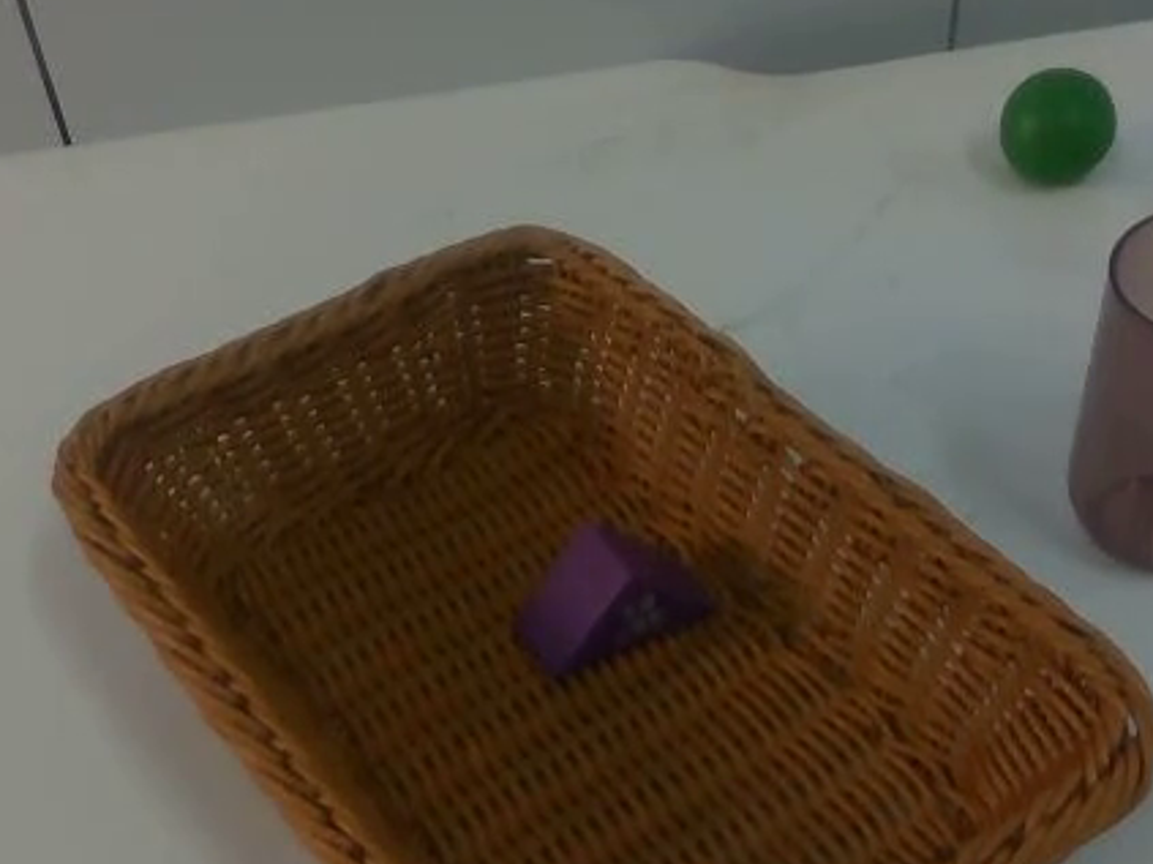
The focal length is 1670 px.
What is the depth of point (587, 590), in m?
0.518
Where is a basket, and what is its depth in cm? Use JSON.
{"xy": [712, 832], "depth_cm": 48.2}
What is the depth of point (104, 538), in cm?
50.3
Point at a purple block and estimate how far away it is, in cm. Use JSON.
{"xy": [617, 592], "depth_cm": 51.0}
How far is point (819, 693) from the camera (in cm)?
51.6
